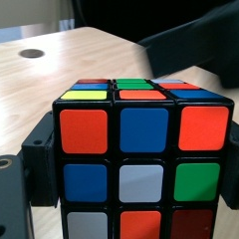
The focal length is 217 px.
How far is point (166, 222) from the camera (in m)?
0.082
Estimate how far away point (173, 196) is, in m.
0.079
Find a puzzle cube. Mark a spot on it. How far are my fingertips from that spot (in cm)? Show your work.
Where the fingertips would meet: at (129, 123), depth ≈ 11.2 cm
Puzzle cube: at (142, 149), depth ≈ 7.6 cm
Ahead = object depth - fingertip depth = 7.6 - 11.2 = -3.6 cm
Right of the fingertips ≈ 0.2 cm
Down from the fingertips ≈ 0.9 cm
Straight-line distance = sqrt(ahead^2 + right^2 + down^2) = sqrt((-3.6)^2 + 0.2^2 + 0.9^2) = 3.7 cm
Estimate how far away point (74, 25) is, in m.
1.475
